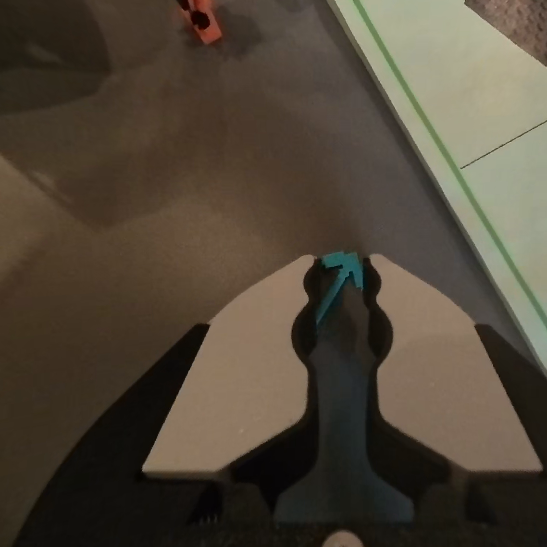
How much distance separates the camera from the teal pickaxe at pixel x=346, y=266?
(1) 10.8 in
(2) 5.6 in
(2)
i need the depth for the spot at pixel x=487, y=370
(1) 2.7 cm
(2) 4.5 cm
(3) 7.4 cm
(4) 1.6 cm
(3)
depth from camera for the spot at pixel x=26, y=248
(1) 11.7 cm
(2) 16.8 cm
(2)
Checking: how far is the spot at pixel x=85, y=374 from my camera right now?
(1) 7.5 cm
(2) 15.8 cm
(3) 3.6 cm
(2)
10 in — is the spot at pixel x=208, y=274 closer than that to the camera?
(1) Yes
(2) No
(1)
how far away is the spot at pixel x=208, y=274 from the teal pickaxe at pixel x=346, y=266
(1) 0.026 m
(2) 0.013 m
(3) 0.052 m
(3)
